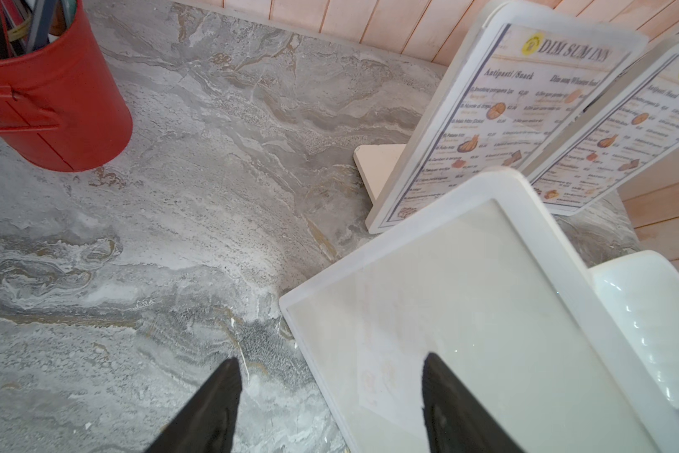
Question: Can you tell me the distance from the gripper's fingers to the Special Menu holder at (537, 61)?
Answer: approx 22.6cm

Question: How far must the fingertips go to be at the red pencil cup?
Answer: 23.4cm away.

